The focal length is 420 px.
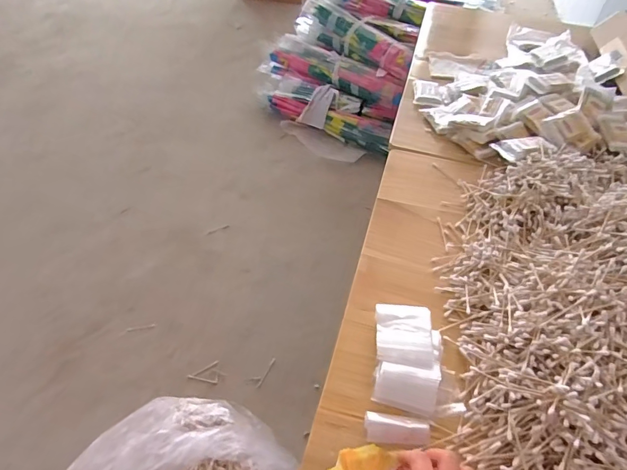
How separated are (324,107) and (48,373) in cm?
114.3

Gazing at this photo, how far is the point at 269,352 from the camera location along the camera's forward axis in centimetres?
99.4

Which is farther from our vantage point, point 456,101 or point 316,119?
point 316,119

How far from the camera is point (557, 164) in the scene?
2.102 ft

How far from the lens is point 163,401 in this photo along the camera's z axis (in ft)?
2.775

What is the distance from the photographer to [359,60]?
148.6cm

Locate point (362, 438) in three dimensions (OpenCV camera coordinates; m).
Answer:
(0.052, 0.220, 0.455)

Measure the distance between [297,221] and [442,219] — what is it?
2.277ft

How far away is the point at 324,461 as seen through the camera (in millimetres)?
436

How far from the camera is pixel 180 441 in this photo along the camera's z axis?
69.6 centimetres

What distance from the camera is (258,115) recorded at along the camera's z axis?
1668 mm

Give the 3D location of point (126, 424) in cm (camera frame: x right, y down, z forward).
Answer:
(-35.9, 36.3, 80.7)

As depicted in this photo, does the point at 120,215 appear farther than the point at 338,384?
Yes

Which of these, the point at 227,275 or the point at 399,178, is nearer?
the point at 399,178

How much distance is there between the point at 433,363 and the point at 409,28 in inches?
50.49

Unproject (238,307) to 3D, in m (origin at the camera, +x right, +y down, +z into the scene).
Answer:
(-0.196, 0.192, 1.109)

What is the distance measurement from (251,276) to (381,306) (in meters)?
0.687

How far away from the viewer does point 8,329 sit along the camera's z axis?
41.19 inches

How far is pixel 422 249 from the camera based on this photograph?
0.624 metres

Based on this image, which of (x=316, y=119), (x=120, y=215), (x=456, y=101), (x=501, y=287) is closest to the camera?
(x=501, y=287)

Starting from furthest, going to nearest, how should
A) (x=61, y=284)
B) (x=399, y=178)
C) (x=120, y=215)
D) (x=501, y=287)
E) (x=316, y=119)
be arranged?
(x=316, y=119) > (x=120, y=215) > (x=61, y=284) > (x=399, y=178) > (x=501, y=287)

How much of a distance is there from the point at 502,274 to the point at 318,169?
0.928 m

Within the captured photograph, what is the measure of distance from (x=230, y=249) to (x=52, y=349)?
0.501 m
